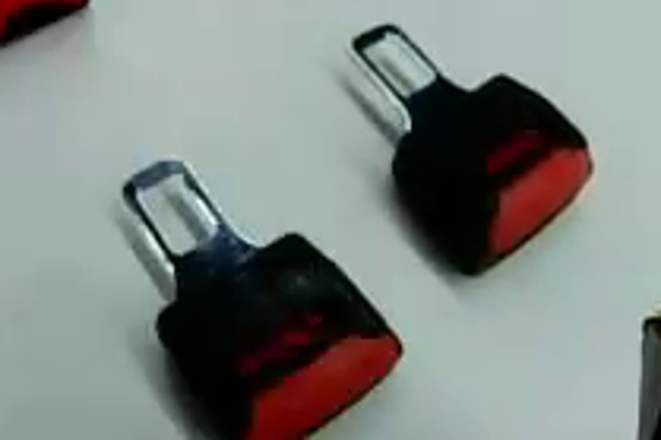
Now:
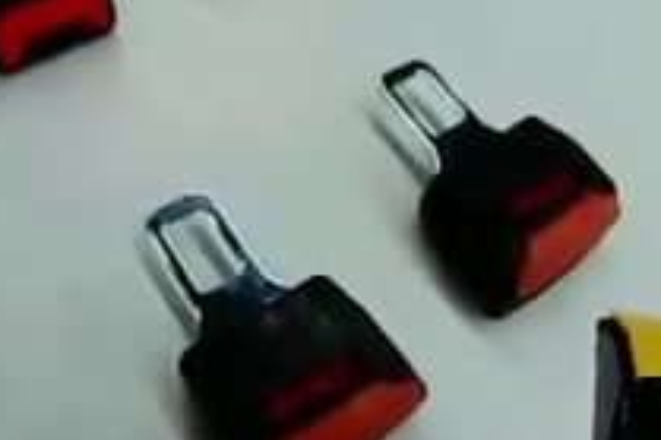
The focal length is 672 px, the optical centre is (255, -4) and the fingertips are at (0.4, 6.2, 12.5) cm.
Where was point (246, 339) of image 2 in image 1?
[220, 298]
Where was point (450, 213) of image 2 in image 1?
[422, 172]
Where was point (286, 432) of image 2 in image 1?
[260, 390]
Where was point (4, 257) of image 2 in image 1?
out of view
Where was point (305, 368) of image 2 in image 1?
[279, 326]
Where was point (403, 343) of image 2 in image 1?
[377, 300]
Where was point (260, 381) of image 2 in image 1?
[234, 340]
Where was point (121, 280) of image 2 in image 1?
[99, 244]
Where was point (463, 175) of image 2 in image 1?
[433, 135]
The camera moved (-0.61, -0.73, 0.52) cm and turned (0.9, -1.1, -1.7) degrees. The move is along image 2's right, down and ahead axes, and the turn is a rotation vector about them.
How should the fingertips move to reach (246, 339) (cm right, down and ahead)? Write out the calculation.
In image 1: (220, 298)
Lens distortion: too large to triangulate
Depth by eye ~ 15.7 cm
Right of the camera ~ -0.2 cm
Down from the camera ~ 8.8 cm
Offset = (right, down, depth) - fingertips = (-0.2, 8.8, 15.7) - (0.4, 6.2, 12.5) = (-0.6, 2.6, 3.2) cm
Would the fingertips close on that exact spot? no
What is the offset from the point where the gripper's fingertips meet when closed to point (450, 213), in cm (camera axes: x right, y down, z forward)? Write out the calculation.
In image 1: (422, 172)
Lens distortion: too large to triangulate
Depth by eye ~ 18.7 cm
Right of the camera ~ 5.8 cm
Down from the camera ~ 6.5 cm
Offset = (right, down, depth) - fingertips = (5.8, 6.5, 18.7) - (0.4, 6.2, 12.5) = (5.4, 0.3, 6.2) cm
Would the fingertips close on that exact spot? no
